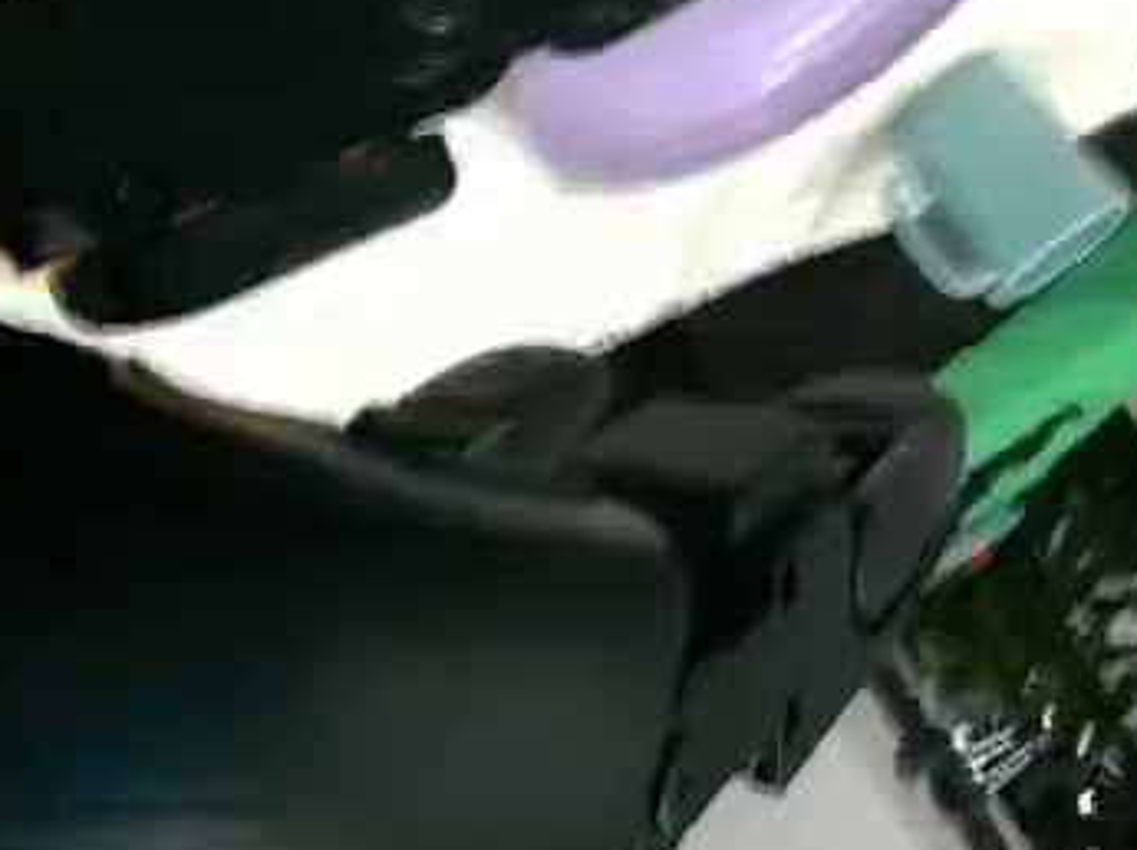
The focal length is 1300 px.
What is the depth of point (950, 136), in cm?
59.8
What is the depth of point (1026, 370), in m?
1.052
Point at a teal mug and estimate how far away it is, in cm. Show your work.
Location: (996, 199)
Endpoints: (916, 262), (1056, 123)
Apparent size = √((1056 - 916)² + (262 - 123)²) = 197 px
Actual size ≈ 9.3 cm
Distance = focal length · actual size / apparent size = 1300 · 9.3 / 197 = 61.4 cm
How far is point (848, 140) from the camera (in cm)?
60.4
